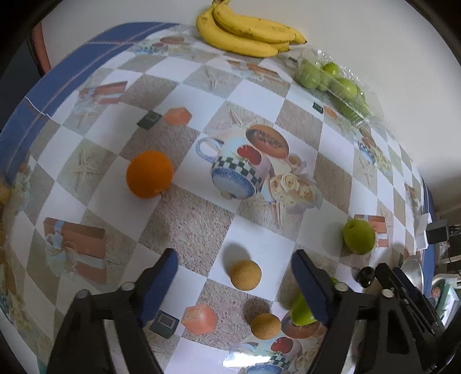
[request] gripper aperture needed for the small tan fruit? Use a full sentence.
[reply] The small tan fruit is roughly 2.5 centimetres across.
